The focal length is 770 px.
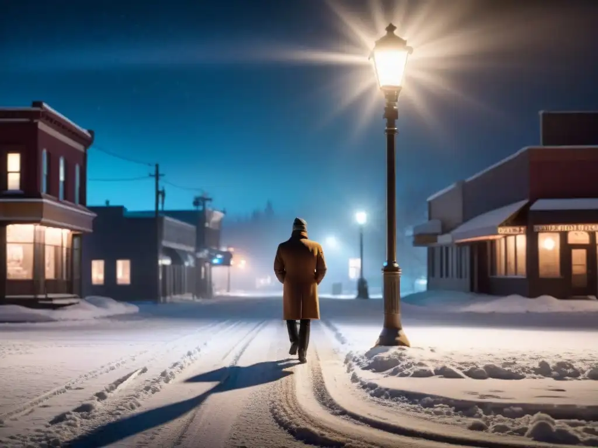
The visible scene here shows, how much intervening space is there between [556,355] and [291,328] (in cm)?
390

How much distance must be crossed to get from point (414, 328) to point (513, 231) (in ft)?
40.0

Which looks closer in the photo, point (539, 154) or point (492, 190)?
point (539, 154)

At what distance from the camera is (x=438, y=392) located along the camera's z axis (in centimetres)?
801

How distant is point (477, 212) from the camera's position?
39.9 m

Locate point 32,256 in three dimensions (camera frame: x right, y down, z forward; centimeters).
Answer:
(-991, 121, 2856)

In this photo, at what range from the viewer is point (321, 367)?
36.2 feet

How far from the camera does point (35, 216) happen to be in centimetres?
2750

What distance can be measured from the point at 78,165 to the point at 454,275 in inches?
865

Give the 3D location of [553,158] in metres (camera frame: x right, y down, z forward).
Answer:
(10.14, -2.60, 30.58)

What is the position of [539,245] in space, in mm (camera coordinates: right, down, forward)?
(9570, 847, 30453)

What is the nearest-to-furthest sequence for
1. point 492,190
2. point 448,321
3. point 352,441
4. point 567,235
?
point 352,441 < point 448,321 < point 567,235 < point 492,190

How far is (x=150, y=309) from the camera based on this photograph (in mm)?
36406

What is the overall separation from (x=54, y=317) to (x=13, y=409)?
62.5 feet

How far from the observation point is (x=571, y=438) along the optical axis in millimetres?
6160

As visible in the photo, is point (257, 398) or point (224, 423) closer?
point (224, 423)

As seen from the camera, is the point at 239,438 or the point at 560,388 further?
the point at 560,388

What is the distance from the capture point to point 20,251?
28.7 metres

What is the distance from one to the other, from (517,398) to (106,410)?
4.07 meters

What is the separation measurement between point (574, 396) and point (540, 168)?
79.4 ft

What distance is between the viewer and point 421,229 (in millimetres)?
47219

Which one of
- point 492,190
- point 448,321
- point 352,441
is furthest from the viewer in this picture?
point 492,190

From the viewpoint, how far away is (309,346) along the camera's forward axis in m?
14.5
